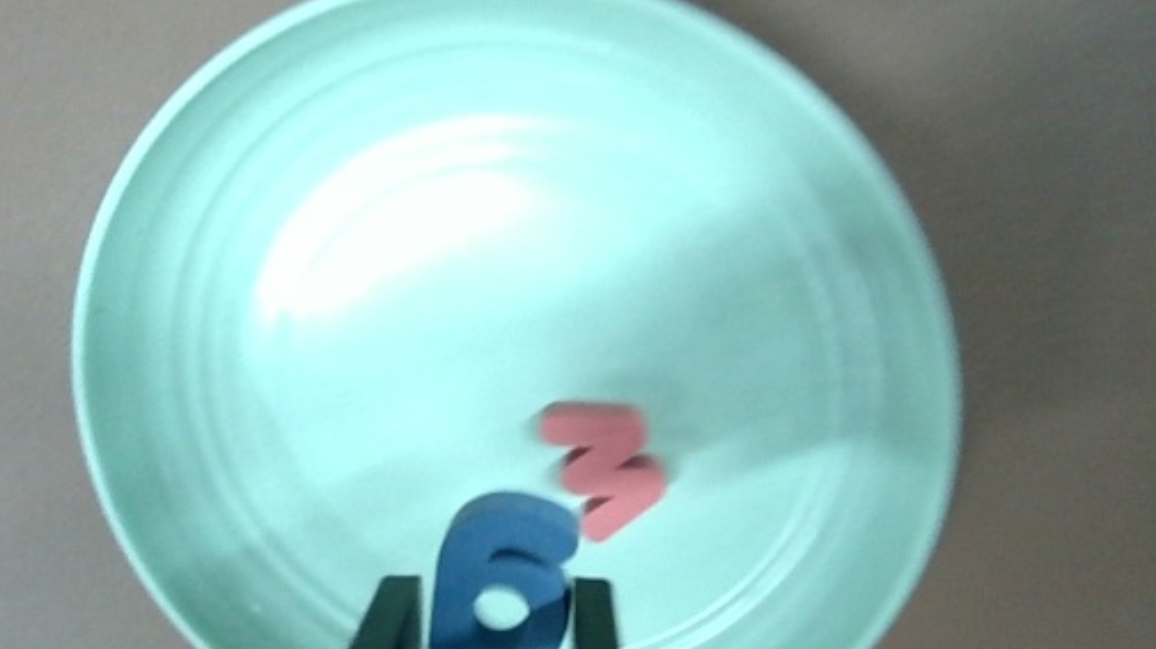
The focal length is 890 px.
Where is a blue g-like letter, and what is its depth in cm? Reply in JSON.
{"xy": [498, 585], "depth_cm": 15.4}
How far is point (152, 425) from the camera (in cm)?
21.8
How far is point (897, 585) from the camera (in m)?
0.20
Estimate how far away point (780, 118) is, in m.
0.18
